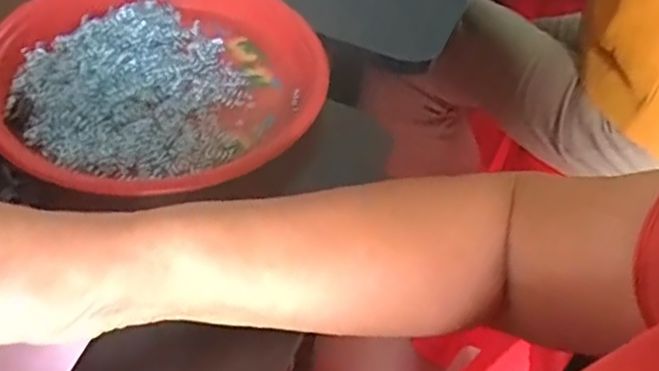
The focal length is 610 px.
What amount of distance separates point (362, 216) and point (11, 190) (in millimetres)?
213

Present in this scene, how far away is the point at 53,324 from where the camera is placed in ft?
0.791

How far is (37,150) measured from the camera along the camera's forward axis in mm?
379

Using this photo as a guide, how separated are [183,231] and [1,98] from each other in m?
0.215

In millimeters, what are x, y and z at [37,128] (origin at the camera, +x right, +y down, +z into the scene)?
(-189, -37, 388)

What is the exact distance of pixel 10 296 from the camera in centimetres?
22.6

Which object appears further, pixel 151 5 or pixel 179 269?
pixel 151 5

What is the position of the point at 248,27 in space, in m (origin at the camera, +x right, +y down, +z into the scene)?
(-0.066, -0.129, 0.490)

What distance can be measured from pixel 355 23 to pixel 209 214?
3.792 feet

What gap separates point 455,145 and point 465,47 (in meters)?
0.187

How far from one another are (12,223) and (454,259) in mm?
204

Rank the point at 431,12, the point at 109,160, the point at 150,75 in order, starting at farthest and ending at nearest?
the point at 431,12
the point at 150,75
the point at 109,160

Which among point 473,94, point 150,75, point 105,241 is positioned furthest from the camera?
point 473,94

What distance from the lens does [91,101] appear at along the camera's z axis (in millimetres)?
405

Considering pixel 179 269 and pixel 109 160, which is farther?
pixel 109 160

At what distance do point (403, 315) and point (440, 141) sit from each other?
2.057ft

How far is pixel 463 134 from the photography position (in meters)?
0.929

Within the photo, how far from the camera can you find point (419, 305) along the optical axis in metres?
0.319

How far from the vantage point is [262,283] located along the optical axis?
282 mm

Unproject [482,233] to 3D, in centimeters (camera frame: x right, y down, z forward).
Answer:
(8.0, 2.5, 32.2)

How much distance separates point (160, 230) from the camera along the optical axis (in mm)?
261

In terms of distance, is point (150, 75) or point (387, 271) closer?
point (387, 271)

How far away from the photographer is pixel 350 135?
519mm
